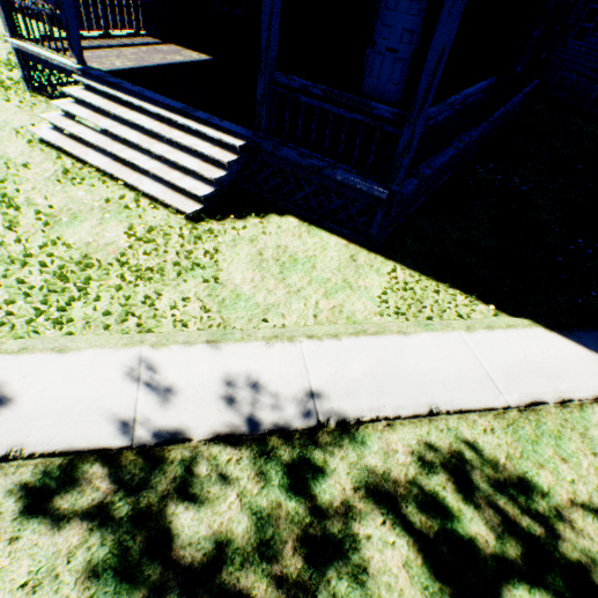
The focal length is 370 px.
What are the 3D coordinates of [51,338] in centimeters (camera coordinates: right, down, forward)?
(-273, 44, 401)

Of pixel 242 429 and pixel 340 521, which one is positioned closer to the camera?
pixel 340 521

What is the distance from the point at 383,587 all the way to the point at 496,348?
3305 millimetres

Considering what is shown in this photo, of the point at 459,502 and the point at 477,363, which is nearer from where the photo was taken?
the point at 459,502

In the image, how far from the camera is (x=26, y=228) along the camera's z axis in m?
5.49

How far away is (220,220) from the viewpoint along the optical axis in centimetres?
643

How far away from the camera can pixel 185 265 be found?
17.7ft

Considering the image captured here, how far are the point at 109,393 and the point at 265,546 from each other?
205 cm

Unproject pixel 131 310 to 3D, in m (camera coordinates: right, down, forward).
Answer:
(-2.09, 0.16, 4.56)

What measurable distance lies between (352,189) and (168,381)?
418 centimetres

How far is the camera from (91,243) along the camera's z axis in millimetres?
5451

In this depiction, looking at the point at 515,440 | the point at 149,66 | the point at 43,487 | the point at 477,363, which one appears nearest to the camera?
the point at 43,487

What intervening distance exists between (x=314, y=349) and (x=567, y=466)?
2848 mm

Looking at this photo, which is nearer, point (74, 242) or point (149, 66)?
point (74, 242)

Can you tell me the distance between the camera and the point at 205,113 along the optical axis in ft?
23.3

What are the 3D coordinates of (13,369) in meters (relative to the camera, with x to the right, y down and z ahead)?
(-2.86, 0.71, 3.61)

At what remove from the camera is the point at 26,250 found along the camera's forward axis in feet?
16.6

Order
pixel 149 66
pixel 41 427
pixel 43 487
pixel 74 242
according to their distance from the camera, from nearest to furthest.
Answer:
1. pixel 43 487
2. pixel 41 427
3. pixel 74 242
4. pixel 149 66

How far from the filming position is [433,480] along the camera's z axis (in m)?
3.37

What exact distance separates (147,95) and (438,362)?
723 cm

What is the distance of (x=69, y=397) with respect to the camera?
11.4 ft

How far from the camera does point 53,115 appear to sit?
7837 mm

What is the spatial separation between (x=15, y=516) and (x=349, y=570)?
8.48 ft
